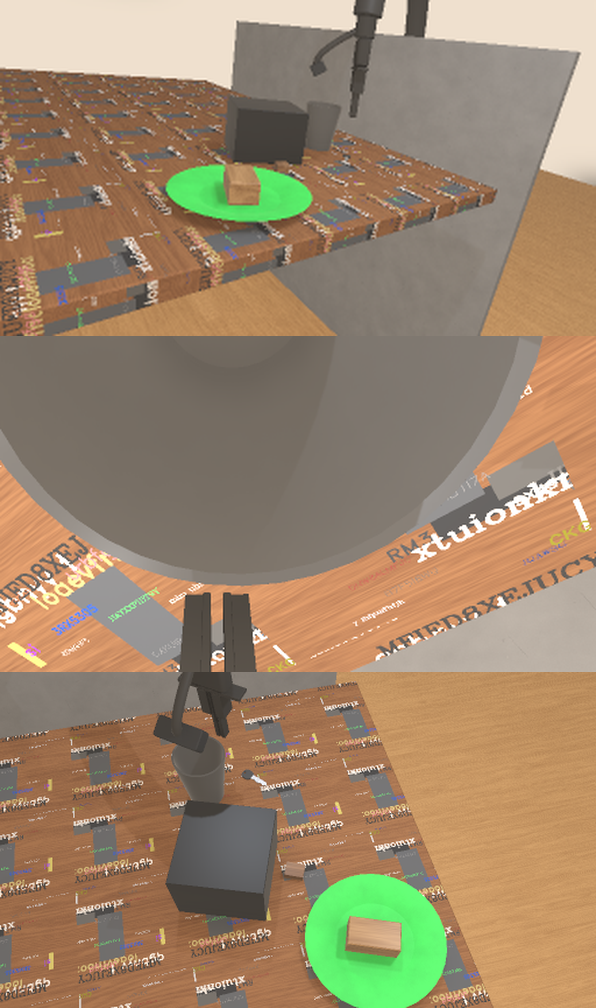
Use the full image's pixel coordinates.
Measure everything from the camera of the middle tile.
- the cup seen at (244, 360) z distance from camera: 6in
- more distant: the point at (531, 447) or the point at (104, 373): the point at (531, 447)
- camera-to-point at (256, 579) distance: 3in
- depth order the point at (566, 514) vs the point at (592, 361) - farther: the point at (566, 514)
